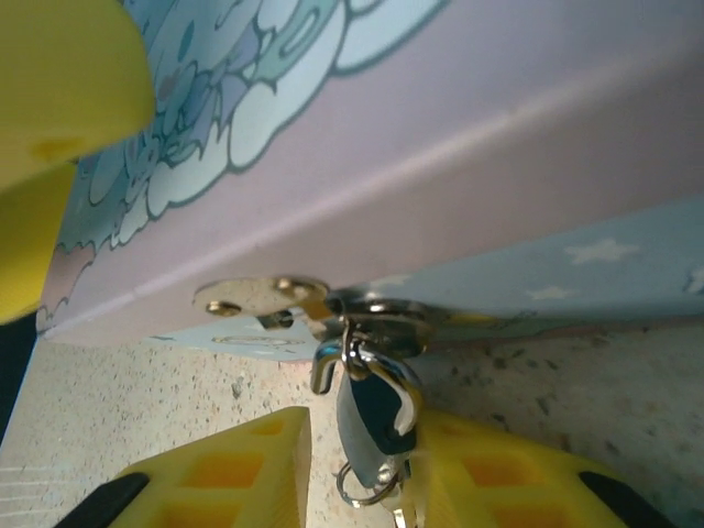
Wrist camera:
Question: Please determine how far apart the hasp-hung padlock at pixel (372, 409) and pixel (674, 441) are. (in mm) Number only.
Answer: 52

Question: So how far away from us is the hasp-hung padlock at pixel (372, 409) in this picture in mm? Number only.
Answer: 85

Question: Camera-to-pixel (449, 277) range in mm? Number only.
Answer: 61

